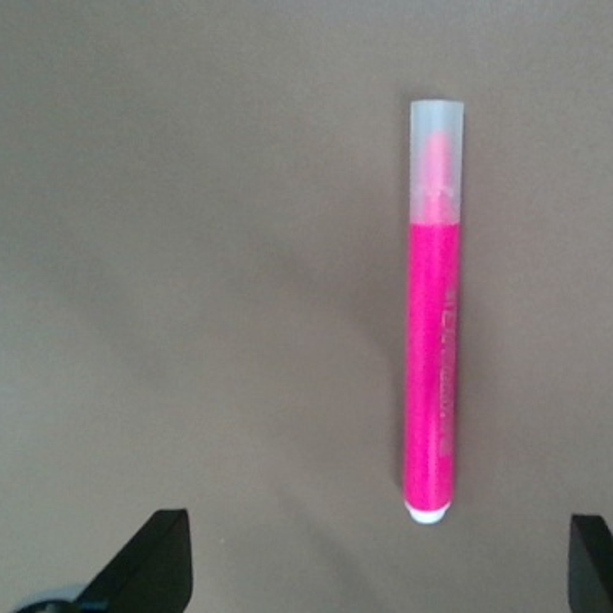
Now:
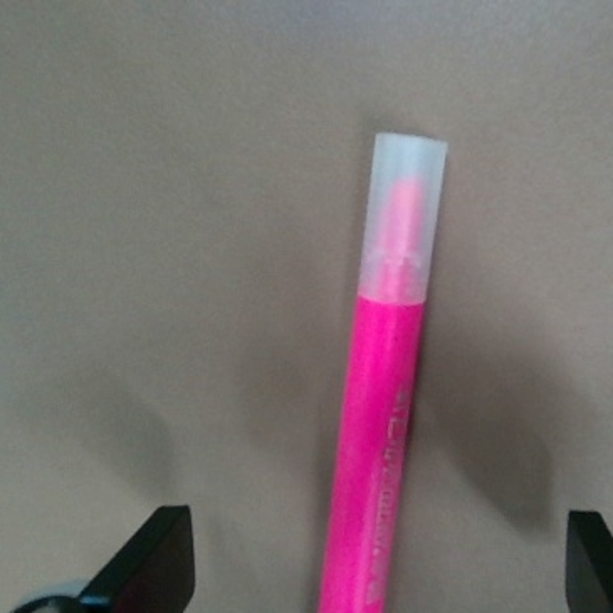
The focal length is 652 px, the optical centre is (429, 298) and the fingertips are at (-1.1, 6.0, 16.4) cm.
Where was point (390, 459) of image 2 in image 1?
[446, 342]
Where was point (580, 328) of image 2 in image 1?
[580, 232]
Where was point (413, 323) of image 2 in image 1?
[453, 237]
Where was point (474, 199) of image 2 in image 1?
[488, 142]
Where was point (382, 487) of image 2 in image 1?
[442, 365]
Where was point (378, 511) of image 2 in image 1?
[441, 383]
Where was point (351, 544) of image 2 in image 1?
[424, 408]
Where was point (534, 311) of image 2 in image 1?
[543, 221]
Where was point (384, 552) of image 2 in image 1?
[449, 416]
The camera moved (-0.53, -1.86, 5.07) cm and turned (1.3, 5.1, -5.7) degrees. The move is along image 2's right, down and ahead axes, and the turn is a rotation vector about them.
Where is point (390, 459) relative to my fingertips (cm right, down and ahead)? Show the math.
Same point in image 1: (446, 342)
Lens distortion: small
Without the rotation = (446, 342) rotated by (-1.3, -5.1, 5.7) degrees = (383, 356)
Shift in y = 356 - 459 = -103 px
Pixels from centre = 356 - 298 = 58 px
Depth = (focal length * move down - pixels from centre * move ahead) / shift = (652 * (-1.86) - 58 * 5.07) / (-103) = (-1212.72 - 294.06) / (-103) = -1506.78 / (-103) = 14.6 cm
Right of the camera = (x - centre x) * depth / focal length = (390 - 429) * 14.6 / 652 = -0.9 cm
Down from the camera = (y - centre y) * depth / focal length = (459 - 298) * 14.6 / 652 = 3.6 cm
Offset = (right, down, depth) - fingertips = (-0.9, 3.6, 14.6) - (-1.1, 6.0, 16.4) = (0.2, -2.4, -1.8) cm
Between the fingers? no
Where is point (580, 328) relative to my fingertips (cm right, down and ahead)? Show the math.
Same point in image 1: (580, 232)
Lens distortion: small
Without the rotation = (580, 232) rotated by (-1.3, -5.1, 5.7) degrees = (525, 260)
Shift in y = 260 - 328 = -68 px
Pixels from centre = 260 - 298 = -38 px
Depth = (focal length * move down - pixels from centre * move ahead) / shift = (652 * (-1.86) - (-38) * 5.07) / (-68) = (-1212.72 - (-192.66)) / (-68) = -1020.06 / (-68) = 15.0 cm
Right of the camera = (x - centre x) * depth / focal length = (580 - 429) * 15.0 / 652 = 3.5 cm
Down from the camera = (y - centre y) * depth / focal length = (328 - 298) * 15.0 / 652 = 0.7 cm
Offset = (right, down, depth) - fingertips = (3.5, 0.7, 15.0) - (-1.1, 6.0, 16.4) = (4.6, -5.3, -1.4) cm
Between the fingers? no
